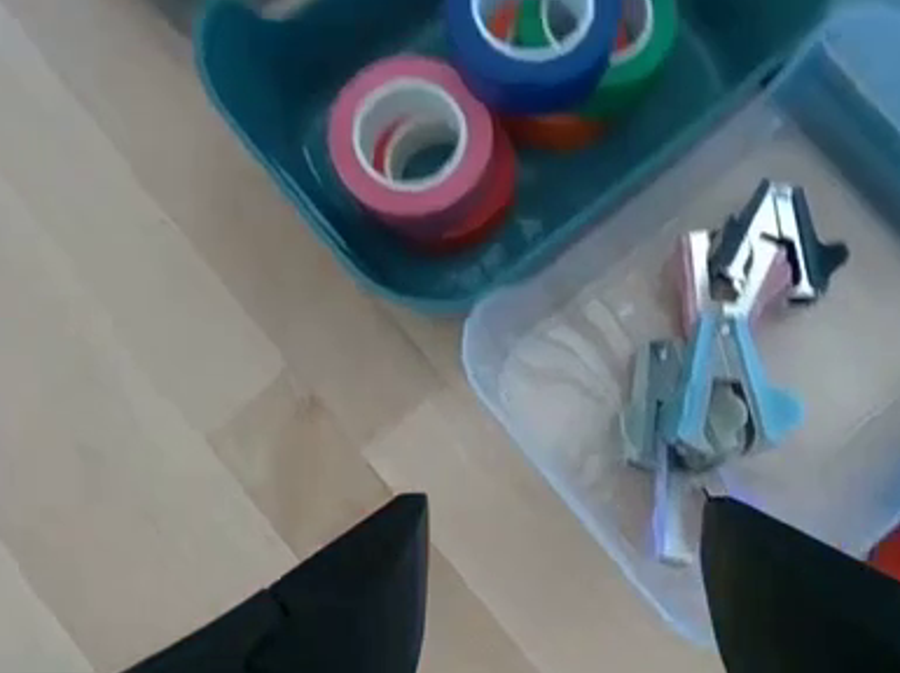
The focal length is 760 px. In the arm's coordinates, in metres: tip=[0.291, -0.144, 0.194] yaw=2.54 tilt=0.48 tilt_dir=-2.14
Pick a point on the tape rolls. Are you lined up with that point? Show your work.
Tape rolls: pixel (419, 143)
Where the gripper would land: (534, 505)
Offset right in the picture ~ -0.049 m
Offset up in the picture ~ 0.152 m
Picture right, in the arm's axes = (cos(yaw), sin(yaw)) = (cos(2.54), sin(2.54)) = (-0.824, 0.566)
Picture up, in the arm's axes = (-sin(yaw), cos(yaw)) = (-0.566, -0.824)
Move = offset right * picture right + offset up * picture up = -0.049 * (-0.824, 0.566) + 0.152 * (-0.566, -0.824) = (-0.046, -0.153) m
New position = tip + move = (0.291, -0.144) + (-0.046, -0.153) = (0.245, -0.297) m
Length of the move = sqrt((-0.046)**2 + (-0.153)**2) = 0.160 m
Lined up (within 0.02 m)? 0.160 >= 0.02, so no
